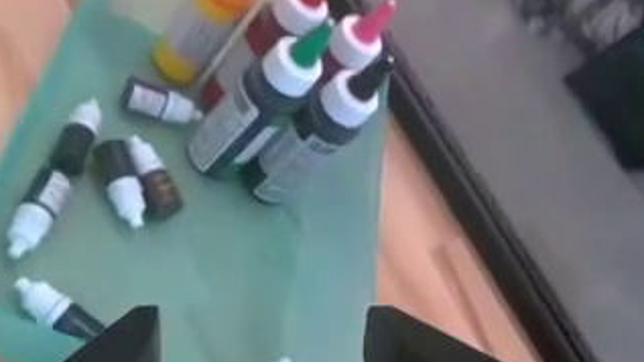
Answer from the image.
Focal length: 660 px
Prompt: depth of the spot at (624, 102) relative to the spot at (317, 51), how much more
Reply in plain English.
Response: The spot at (624, 102) is more remote from the camera than the spot at (317, 51) by 2.45 m.

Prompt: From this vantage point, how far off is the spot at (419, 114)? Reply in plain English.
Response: From the lens, the spot at (419, 114) is about 0.52 m away.

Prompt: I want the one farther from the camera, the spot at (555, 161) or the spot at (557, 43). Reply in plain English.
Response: Checking the spot at (555, 161) against the spot at (557, 43), the farther from the camera turns out to be the spot at (557, 43).

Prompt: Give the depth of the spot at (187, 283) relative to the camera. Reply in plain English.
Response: The scene depth at the spot at (187, 283) is 0.34 m.

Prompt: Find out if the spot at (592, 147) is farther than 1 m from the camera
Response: Yes.

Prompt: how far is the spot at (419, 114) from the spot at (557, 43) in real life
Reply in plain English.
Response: The spot at (557, 43) and the spot at (419, 114) sit about 2.69 m from each other.

